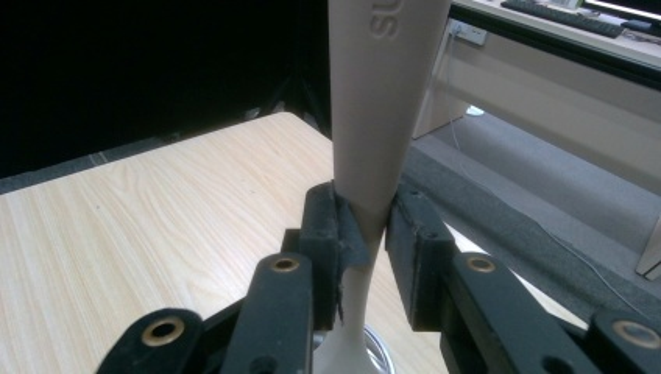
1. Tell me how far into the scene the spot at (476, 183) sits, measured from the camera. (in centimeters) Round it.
around 181cm
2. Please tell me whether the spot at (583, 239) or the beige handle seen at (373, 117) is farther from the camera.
the spot at (583, 239)
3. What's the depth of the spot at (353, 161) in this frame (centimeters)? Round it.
around 8cm
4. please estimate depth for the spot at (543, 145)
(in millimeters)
around 2183mm
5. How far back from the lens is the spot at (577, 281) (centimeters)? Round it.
around 140cm
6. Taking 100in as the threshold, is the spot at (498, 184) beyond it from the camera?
no
